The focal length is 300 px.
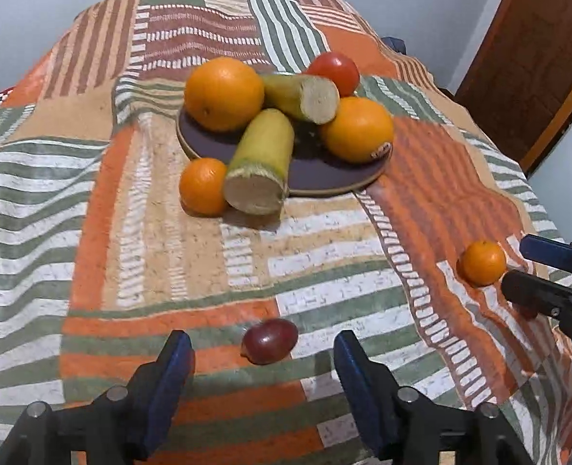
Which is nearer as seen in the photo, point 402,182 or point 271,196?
point 271,196

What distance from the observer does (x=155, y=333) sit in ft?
0.436

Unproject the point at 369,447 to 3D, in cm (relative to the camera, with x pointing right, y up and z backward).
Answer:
(2.5, -5.9, -6.5)

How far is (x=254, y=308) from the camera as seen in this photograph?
15.2 cm

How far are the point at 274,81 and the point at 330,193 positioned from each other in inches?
4.35

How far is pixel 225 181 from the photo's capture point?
15.3 cm

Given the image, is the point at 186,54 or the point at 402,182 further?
the point at 186,54

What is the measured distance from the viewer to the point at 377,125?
21.3 cm

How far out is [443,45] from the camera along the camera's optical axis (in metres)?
1.495

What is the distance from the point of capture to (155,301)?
14.6 centimetres

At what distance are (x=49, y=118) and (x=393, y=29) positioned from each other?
175.5 centimetres

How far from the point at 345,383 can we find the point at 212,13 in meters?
0.513

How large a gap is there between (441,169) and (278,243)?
0.626ft

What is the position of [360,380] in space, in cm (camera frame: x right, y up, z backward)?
(2.4, -4.6, -8.3)

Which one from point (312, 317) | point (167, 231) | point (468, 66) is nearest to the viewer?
point (312, 317)

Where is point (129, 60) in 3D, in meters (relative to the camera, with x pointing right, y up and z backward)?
(-0.204, 0.240, -0.311)

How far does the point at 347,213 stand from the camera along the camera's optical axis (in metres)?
0.197

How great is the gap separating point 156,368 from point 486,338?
17.6cm

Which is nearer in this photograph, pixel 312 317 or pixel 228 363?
pixel 228 363

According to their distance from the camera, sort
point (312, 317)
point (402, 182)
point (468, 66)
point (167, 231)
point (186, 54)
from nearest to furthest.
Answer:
point (312, 317), point (167, 231), point (402, 182), point (186, 54), point (468, 66)

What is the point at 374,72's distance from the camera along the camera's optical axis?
1.294ft

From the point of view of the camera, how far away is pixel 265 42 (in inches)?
15.29

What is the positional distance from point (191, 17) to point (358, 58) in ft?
0.866
